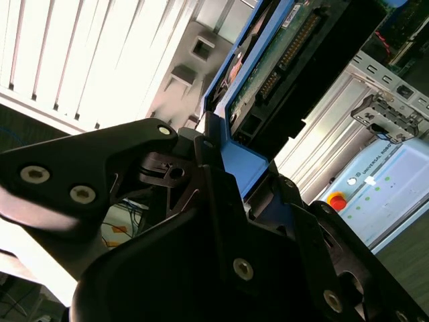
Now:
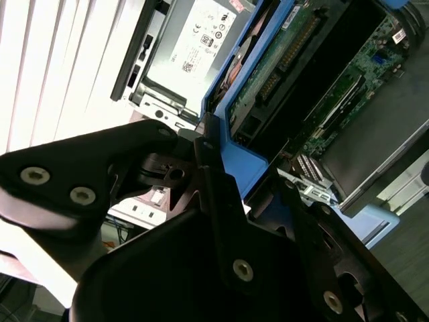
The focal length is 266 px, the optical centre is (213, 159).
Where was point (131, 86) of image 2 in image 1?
out of view
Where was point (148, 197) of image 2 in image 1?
hidden
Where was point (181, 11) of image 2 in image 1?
out of view
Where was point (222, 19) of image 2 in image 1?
out of view
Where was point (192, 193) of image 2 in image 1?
on the gripper
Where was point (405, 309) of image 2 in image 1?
on the gripper
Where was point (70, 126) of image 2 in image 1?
[108, 55]
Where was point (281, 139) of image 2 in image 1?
moved
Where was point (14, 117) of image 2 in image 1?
[44, 45]
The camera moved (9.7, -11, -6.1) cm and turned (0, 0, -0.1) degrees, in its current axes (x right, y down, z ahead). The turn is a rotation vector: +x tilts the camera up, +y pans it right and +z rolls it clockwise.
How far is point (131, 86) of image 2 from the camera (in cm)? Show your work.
Same point in image 1: out of view, so can't triangulate
Depth by eye: about 29.1 cm
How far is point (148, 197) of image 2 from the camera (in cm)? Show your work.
Same point in image 1: hidden, so can't triangulate
Depth by eye: about 56.4 cm
